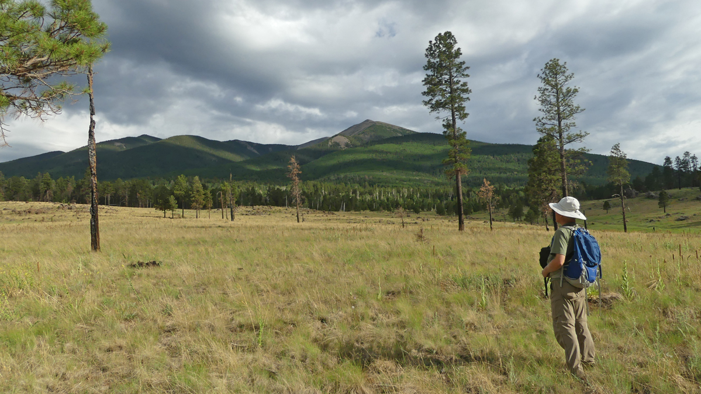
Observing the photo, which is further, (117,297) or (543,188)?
(543,188)

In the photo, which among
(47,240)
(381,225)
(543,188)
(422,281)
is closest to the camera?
(422,281)

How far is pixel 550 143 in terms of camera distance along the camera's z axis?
26263 millimetres

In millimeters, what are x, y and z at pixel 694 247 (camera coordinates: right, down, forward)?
(12759, 1887, 11650)

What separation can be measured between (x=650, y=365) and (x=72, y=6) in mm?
12382

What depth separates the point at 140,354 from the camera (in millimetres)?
4213

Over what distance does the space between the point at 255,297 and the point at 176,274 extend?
11.5 ft

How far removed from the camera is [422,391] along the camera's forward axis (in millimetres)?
3417

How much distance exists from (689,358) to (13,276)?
13.5m

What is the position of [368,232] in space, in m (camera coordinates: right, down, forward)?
(1.16, 2.30, 19.88)

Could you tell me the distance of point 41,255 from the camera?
10.8 m

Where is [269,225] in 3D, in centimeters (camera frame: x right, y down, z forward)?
(-835, 290, 3107)

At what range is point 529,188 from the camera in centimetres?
4247

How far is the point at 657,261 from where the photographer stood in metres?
8.86

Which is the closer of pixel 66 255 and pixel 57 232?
pixel 66 255

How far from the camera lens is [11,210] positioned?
169ft

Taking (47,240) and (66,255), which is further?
(47,240)

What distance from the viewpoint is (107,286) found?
7.28 meters

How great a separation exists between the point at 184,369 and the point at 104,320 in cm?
265

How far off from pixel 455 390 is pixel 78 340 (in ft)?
18.3

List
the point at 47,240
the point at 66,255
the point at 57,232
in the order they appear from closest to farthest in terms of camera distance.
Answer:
the point at 66,255 < the point at 47,240 < the point at 57,232

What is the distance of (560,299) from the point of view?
400 centimetres

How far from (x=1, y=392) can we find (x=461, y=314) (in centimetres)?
633
